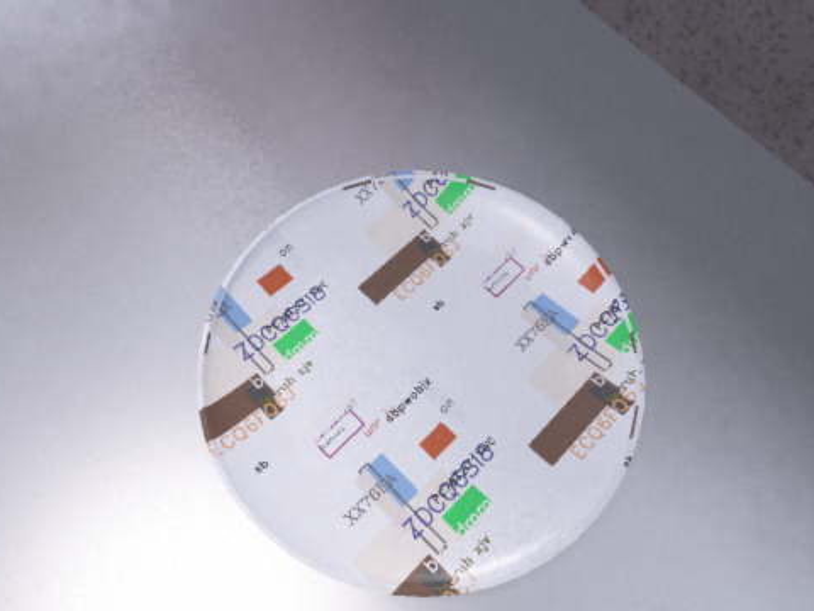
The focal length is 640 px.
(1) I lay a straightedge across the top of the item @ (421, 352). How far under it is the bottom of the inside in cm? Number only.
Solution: 1
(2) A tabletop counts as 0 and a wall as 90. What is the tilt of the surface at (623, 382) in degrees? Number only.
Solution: 26
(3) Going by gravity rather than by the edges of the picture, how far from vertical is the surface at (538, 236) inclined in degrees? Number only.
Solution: 69
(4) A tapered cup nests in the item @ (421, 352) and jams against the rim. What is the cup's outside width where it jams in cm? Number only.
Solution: 18
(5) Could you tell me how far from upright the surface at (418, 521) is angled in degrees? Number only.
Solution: 77
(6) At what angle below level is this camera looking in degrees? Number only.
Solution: 65
